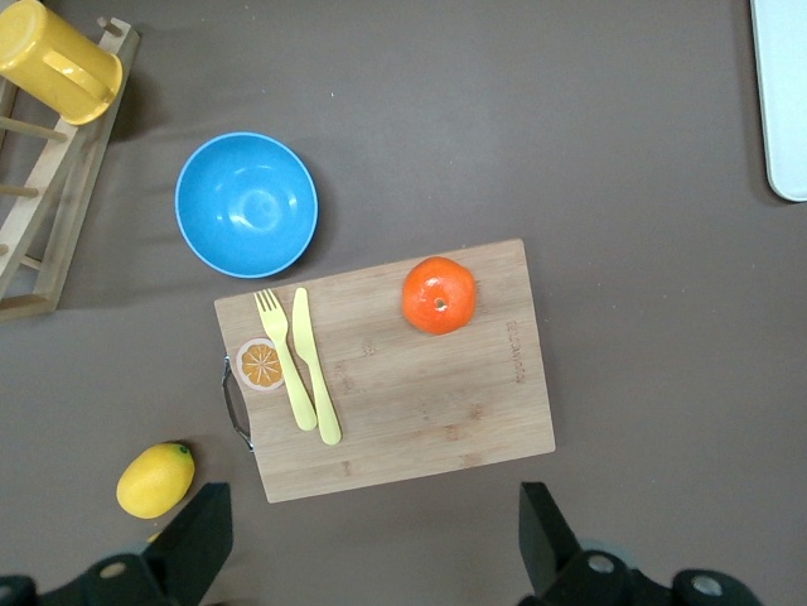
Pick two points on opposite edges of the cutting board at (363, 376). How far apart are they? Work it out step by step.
Actual size ≈ 32.2 cm
Endpoints: (244, 398), (538, 345)
Apparent size = sqrt((538 - 244)^2 + (398 - 345)^2) = 299 px
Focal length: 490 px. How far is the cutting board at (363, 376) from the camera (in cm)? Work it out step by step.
Depth = focal length * actual size / apparent size = 490 * 32.2 / 299 = 52.8 cm
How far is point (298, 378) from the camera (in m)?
0.52
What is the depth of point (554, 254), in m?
0.52
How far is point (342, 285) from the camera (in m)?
0.51
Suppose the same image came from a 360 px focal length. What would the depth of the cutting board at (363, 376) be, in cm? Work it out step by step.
Depth = focal length * actual size / apparent size = 360 * 32.2 / 299 = 38.8 cm
